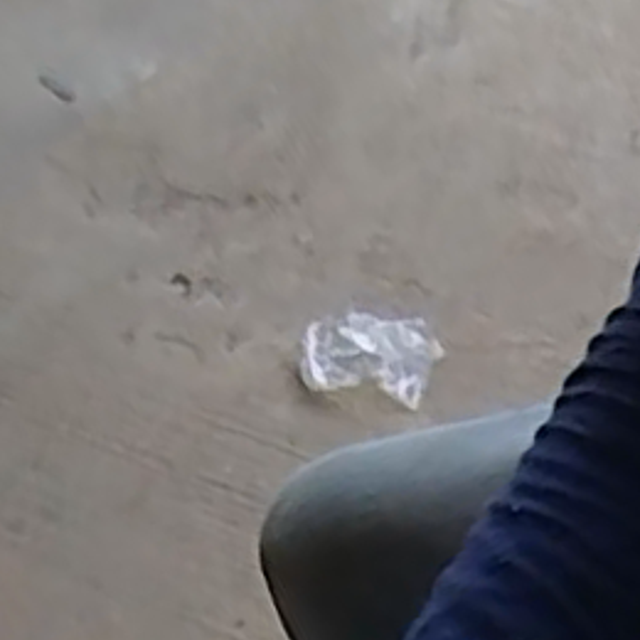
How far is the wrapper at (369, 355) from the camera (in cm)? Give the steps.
Edge pixels: (300, 344), (434, 368)
Physical size ≈ 12.2 cm
Size in the image = √((434 − 300)² + (368 − 344)²) = 136 px
Focal length ≈ 1430 px
Distance from the camera = focal length × physical size / size in the image = 1430 × 12.2 / 136 = 128.3 cm
